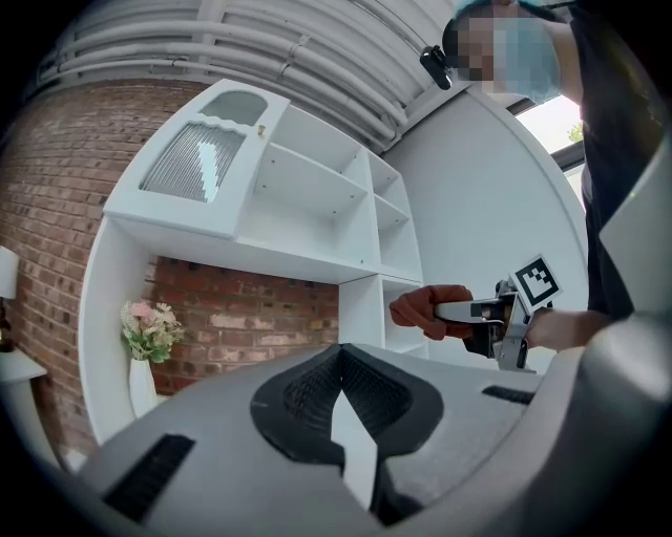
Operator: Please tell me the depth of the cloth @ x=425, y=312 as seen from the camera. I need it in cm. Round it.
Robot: Approximately 23cm.
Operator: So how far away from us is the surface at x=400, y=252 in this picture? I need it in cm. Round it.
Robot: Approximately 75cm.
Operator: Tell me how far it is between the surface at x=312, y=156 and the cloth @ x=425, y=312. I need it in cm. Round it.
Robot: Approximately 86cm.
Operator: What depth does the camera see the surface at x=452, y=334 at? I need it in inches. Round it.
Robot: Approximately 8in.
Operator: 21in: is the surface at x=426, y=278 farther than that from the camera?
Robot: Yes.
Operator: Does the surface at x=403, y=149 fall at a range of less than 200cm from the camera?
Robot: Yes.
